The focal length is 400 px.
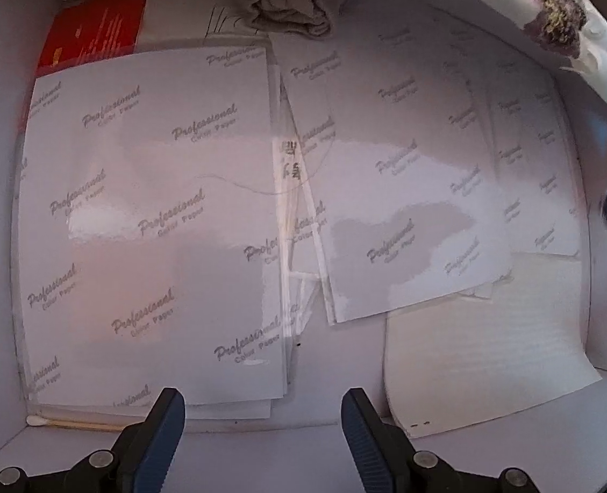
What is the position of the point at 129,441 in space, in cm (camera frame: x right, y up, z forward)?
(-4.0, -4.4, 7.2)

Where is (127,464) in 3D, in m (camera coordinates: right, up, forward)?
(-0.036, -0.044, 0.063)

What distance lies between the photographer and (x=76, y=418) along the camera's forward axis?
21.1cm

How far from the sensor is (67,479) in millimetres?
54

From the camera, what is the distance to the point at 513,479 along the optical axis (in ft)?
0.203

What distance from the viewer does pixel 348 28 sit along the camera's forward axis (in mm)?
271

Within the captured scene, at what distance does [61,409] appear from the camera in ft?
0.686

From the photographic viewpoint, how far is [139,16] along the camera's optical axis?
24.6 centimetres

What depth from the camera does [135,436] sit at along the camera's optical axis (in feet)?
0.245

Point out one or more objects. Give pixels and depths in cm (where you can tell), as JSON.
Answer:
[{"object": "red packet", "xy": [91, 32]}, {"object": "rolled grey sock", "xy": [297, 11], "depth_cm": 23.9}, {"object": "cotton swab", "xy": [65, 423], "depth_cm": 21.0}]

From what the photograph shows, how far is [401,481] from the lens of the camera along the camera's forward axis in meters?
0.064
